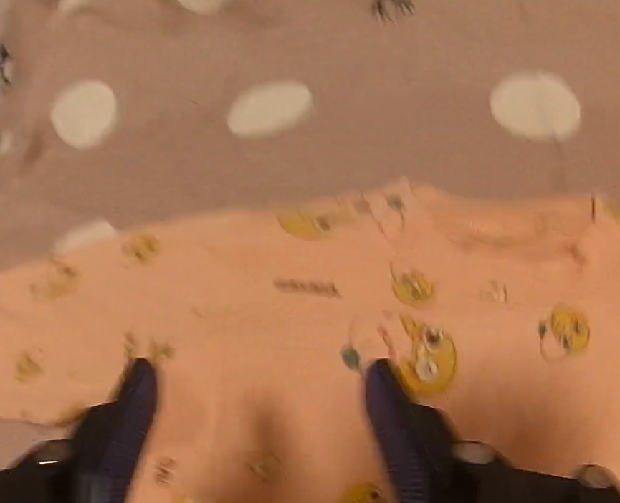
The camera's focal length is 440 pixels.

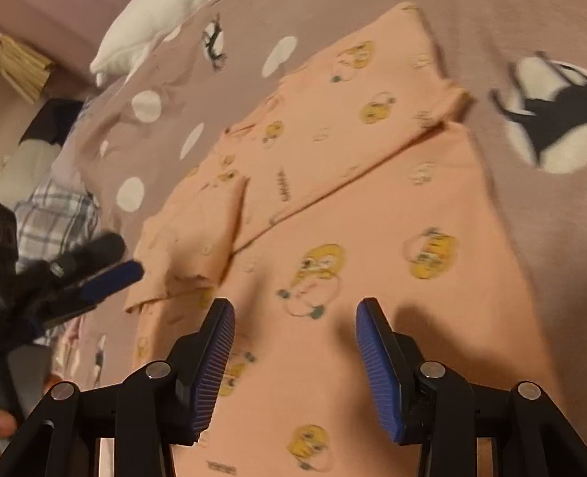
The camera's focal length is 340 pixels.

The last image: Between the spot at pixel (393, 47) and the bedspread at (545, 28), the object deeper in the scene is the spot at pixel (393, 47).
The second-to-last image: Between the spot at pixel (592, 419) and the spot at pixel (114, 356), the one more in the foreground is the spot at pixel (592, 419).
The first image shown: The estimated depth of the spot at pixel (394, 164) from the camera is 26.7 centimeters.
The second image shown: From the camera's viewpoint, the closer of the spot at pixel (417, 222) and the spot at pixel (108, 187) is the spot at pixel (417, 222).
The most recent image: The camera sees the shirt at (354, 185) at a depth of 19.3 centimeters.
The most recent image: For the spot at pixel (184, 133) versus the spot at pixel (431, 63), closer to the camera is the spot at pixel (431, 63).
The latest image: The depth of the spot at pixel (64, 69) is 127.1 centimeters.
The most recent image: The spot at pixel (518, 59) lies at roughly 13.3 centimeters from the camera.
